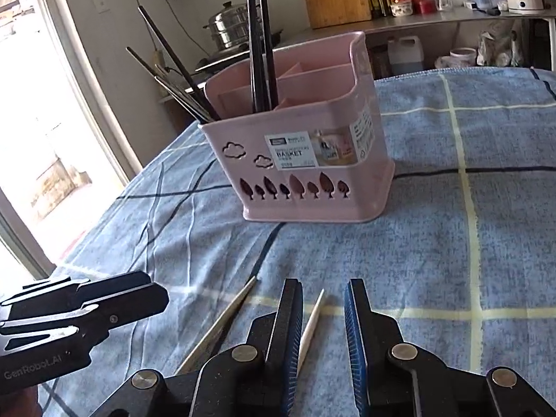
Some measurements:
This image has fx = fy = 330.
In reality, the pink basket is 14.9 cm wide.
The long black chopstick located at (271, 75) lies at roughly 22.9 cm from the camera.
